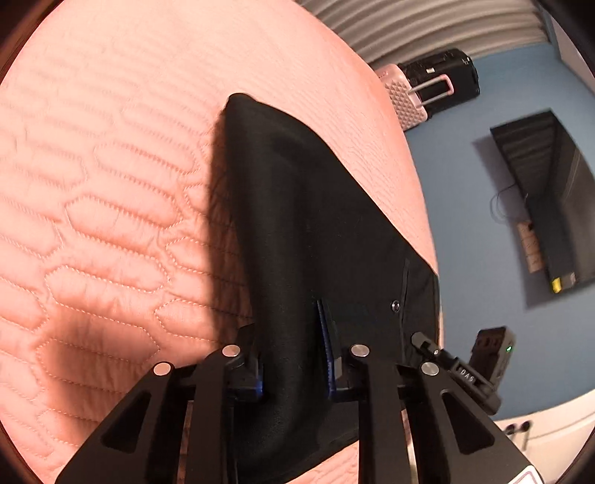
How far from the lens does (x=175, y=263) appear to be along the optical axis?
0.126m

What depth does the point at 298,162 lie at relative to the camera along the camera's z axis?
173 millimetres

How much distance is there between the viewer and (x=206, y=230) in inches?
5.73

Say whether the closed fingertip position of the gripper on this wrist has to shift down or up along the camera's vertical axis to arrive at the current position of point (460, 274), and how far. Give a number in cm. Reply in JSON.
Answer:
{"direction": "down", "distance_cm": 9.2}

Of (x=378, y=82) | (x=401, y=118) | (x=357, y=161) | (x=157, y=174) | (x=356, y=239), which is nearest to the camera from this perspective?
(x=157, y=174)

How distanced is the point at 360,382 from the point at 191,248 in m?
0.122

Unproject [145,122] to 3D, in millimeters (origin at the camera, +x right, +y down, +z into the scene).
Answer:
(-115, -95, 124)

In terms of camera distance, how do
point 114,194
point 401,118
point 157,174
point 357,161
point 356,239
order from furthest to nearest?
point 401,118, point 357,161, point 356,239, point 157,174, point 114,194

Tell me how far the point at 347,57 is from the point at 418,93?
2.529ft

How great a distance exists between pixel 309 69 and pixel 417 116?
4.387ft

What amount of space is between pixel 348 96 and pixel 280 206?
503 mm

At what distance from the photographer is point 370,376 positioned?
6.0 centimetres

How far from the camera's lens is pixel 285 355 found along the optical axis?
8.9cm

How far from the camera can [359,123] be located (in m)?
0.449

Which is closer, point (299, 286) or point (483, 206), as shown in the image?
point (299, 286)

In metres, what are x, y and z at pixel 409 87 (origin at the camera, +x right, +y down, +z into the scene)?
(0.702, -1.033, 1.071)

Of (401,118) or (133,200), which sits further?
(401,118)

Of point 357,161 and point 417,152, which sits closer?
point 357,161

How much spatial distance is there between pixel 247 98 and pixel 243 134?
59 millimetres

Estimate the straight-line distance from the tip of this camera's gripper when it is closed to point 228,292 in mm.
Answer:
50

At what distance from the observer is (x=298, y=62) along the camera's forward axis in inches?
13.08

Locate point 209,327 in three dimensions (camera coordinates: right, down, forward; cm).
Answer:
(-5.6, 4.8, 13.1)

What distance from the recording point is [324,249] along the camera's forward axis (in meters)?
0.167

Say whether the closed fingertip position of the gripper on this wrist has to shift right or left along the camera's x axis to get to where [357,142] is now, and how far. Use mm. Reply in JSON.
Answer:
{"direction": "right", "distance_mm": 111}

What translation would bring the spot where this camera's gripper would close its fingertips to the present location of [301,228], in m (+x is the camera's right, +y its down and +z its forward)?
(0.002, -0.048, 0.014)

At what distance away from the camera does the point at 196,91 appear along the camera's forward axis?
0.162 meters
